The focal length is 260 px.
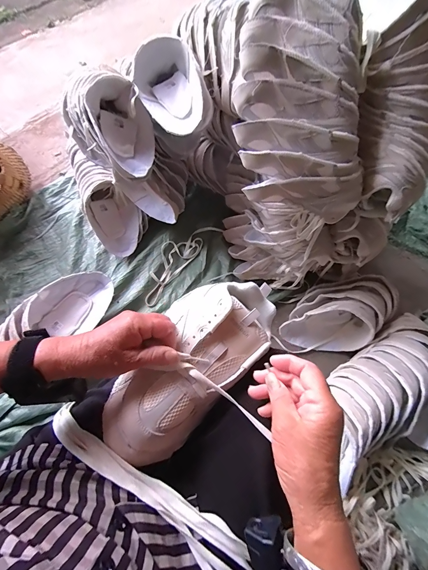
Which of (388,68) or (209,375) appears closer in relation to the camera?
(209,375)

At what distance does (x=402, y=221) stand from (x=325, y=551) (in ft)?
3.34

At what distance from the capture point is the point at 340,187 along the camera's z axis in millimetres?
487

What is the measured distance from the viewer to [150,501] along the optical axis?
281mm

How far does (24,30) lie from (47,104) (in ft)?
3.00

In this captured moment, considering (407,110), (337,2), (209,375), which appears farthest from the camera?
(407,110)

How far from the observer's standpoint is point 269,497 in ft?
0.86

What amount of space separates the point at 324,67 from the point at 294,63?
50 mm

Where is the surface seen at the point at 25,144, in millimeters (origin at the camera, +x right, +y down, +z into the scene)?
(-762, -568, 1071)

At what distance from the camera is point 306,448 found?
8.53 inches

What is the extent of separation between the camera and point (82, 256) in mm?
849

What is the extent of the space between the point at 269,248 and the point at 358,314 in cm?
26.8

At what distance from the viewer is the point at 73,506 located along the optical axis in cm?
26.0

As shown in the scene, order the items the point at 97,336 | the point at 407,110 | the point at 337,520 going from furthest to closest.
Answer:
the point at 407,110
the point at 97,336
the point at 337,520

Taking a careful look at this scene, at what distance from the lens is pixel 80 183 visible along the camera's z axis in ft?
2.85

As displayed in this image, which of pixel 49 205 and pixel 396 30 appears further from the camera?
pixel 49 205

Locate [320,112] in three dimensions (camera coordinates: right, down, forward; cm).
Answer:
(18.2, -29.4, 45.2)

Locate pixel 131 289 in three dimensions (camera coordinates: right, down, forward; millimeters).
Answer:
(-249, 15, 802)

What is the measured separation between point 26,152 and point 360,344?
54.60 inches

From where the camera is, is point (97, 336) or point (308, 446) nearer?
point (308, 446)

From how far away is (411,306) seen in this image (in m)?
0.80

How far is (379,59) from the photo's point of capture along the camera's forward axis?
0.47 m

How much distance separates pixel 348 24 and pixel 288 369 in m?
0.55
